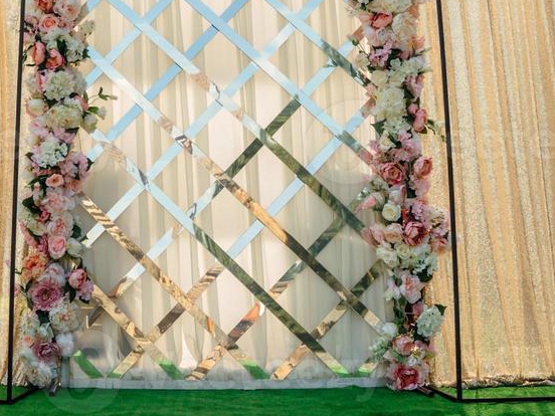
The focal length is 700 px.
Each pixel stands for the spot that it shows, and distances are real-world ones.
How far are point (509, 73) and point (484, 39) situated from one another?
173 mm

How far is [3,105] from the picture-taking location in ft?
9.00

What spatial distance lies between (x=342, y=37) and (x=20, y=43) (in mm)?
1369

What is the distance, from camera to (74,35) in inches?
111

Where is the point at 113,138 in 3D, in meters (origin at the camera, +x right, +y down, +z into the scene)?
(-0.70, -0.30, 2.87)

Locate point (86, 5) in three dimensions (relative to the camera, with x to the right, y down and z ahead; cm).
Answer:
(-83, -88, 290)

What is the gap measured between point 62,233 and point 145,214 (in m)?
0.36

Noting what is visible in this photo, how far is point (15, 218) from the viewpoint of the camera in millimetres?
2353

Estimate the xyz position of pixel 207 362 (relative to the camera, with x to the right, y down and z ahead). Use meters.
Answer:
(-0.30, 0.62, 2.84)

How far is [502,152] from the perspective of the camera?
9.90 feet

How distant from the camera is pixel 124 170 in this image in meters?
2.90

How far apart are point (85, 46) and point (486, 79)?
5.46 feet

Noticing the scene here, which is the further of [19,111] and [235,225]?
[235,225]

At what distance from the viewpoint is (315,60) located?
3052mm

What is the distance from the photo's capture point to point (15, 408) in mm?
2428

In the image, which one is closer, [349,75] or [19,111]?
[19,111]

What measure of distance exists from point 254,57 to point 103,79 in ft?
2.19

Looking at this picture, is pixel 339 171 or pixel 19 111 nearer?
pixel 19 111

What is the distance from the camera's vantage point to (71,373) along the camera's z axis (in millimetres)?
2793

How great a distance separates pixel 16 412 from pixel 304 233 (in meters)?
1.33

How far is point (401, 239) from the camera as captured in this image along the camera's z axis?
2875 millimetres
